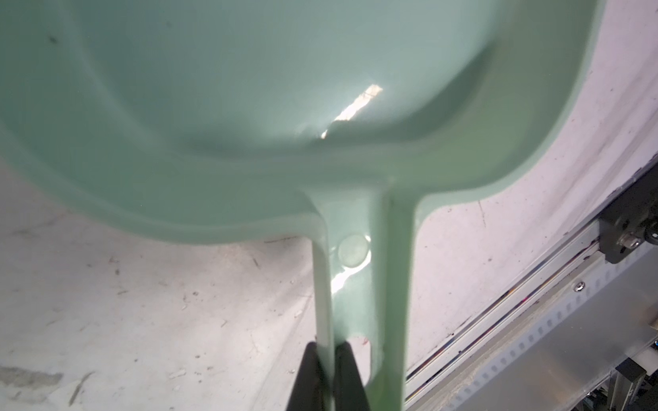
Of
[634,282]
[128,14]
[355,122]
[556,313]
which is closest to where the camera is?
[128,14]

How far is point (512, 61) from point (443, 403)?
10.88 inches

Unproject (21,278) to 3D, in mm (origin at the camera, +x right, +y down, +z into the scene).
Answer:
(-92, 21, 80)

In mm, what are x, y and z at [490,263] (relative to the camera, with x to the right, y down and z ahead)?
(101, 34, 167)

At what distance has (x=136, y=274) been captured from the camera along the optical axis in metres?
0.09

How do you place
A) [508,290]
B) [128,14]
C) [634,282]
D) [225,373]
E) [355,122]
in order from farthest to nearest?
[634,282]
[508,290]
[225,373]
[355,122]
[128,14]

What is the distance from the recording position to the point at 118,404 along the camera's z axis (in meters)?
0.12

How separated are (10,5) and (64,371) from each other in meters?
0.11

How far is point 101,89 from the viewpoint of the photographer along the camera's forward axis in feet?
0.21

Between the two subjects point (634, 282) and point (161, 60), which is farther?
point (634, 282)

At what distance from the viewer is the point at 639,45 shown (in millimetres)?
124

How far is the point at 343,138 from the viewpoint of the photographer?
89 millimetres

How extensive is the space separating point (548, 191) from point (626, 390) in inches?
25.83

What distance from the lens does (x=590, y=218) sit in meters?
0.19

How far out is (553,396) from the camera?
0.41 meters

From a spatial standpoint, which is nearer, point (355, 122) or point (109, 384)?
point (355, 122)

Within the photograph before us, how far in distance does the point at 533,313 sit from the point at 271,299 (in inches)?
9.24

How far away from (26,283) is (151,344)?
0.147ft

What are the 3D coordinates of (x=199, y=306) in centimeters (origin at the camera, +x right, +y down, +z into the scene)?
(-5.2, 3.8, 10.7)

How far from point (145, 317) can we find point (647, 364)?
78.6 cm

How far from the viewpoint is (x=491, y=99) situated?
3.61 inches

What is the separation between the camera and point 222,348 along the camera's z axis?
0.399 feet

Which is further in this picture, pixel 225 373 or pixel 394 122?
pixel 225 373
